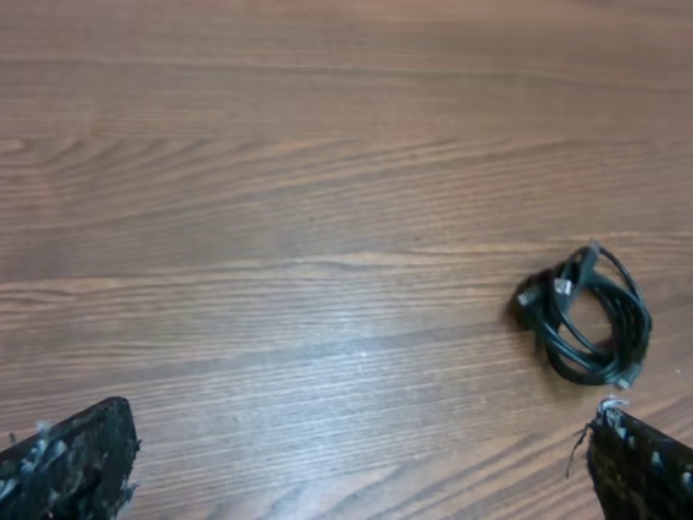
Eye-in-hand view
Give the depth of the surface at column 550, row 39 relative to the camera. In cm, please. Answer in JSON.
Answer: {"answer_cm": 58.9}
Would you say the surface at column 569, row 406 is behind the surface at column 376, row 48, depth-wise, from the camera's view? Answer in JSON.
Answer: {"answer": false}
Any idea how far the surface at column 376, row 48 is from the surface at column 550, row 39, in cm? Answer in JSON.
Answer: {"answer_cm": 24.9}
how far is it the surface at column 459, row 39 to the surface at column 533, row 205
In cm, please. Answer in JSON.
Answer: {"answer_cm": 23.4}
